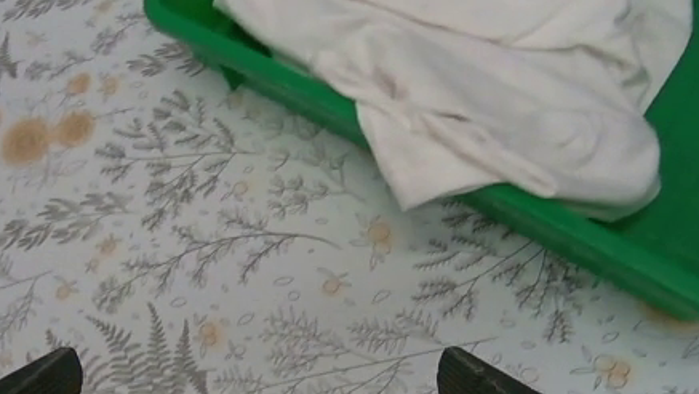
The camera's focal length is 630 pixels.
Relative to the hand, does the floral cloth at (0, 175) fall on the left or right?
1. left
2. right

1

How much space is there between your fingertips and the green tray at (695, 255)?
1. 180 mm
2. 73 mm
3. 114 mm
4. 282 mm

4

how far is the floral cloth in front of gripper along the direction its pointing
1. 272 mm
2. 136 mm

1

